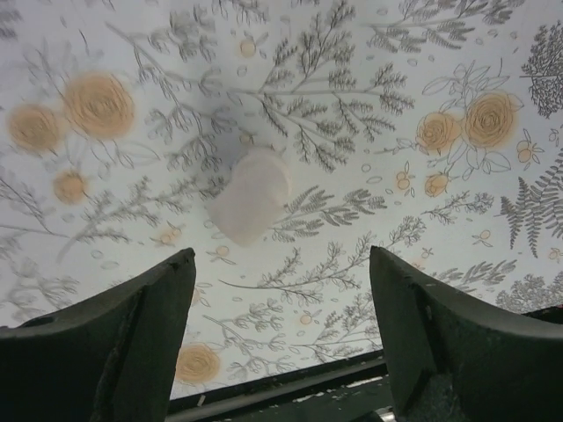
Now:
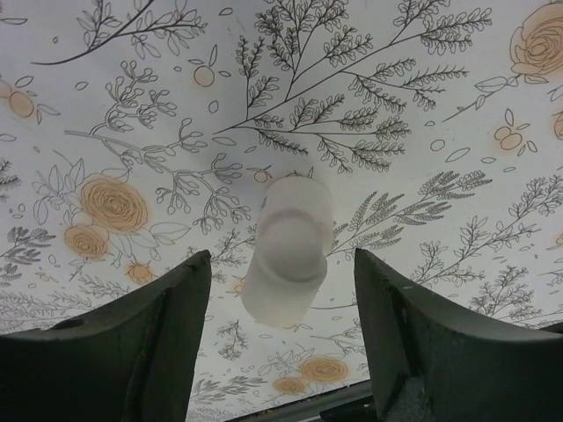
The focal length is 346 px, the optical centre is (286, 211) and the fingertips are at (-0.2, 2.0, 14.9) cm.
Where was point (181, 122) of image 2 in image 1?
[211, 70]
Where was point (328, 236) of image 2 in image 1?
[275, 212]
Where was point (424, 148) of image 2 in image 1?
[358, 166]
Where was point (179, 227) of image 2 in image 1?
[149, 154]
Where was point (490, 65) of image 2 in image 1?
[406, 130]
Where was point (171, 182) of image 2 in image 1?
[171, 111]
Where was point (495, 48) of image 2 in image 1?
[411, 122]
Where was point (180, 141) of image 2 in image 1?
[201, 82]
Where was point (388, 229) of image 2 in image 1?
[313, 221]
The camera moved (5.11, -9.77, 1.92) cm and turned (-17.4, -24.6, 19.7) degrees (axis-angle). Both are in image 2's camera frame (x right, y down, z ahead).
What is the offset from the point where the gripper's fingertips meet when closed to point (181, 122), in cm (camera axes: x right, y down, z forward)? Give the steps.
In image 1: (211, 70)
Lens distortion: small
Without the rotation = (211, 70) rotated by (17.4, 24.6, -19.7) degrees = (290, -51)
Parallax in y = -51 - 122 = -173 px
Pixels from centre = -51 - 211 = -262 px
Depth = (focal length * move down - pixels from centre * move ahead) / parallax = (346 * (-9.77) - (-262) * 1.92) / (-173) = (-3380.42 - (-503.04)) / (-173) = -2877.38 / (-173) = 16.6 cm
Right of the camera = (x - centre x) * depth / focal length = (181 - 286) * 16.6 / 346 = -5.0 cm
Down from the camera = (y - centre y) * depth / focal length = (122 - 211) * 16.6 / 346 = -4.3 cm
Offset = (right, down, depth) - fingertips = (-5.0, -4.3, 16.6) - (-0.2, 2.0, 14.9) = (-4.8, -6.3, 1.7) cm
Is that point where the fingertips would close? no
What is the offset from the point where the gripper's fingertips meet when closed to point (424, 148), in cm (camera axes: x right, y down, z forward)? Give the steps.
In image 1: (358, 166)
Lens distortion: small
Without the rotation = (358, 166) rotated by (17.4, 24.6, -19.7) degrees = (509, -34)
Parallax in y = -34 - 148 = -182 px
Pixels from centre = -34 - 211 = -245 px
Depth = (focal length * move down - pixels from centre * move ahead) / parallax = (346 * (-9.77) - (-245) * 1.92) / (-182) = (-3380.42 - (-470.4)) / (-182) = -2910.02 / (-182) = 16.0 cm
Right of the camera = (x - centre x) * depth / focal length = (424 - 286) * 16.0 / 346 = 6.4 cm
Down from the camera = (y - centre y) * depth / focal length = (148 - 211) * 16.0 / 346 = -2.9 cm
Offset = (right, down, depth) - fingertips = (6.4, -2.9, 16.0) - (-0.2, 2.0, 14.9) = (6.6, -4.9, 1.1) cm
Is that point where the fingertips would close? no
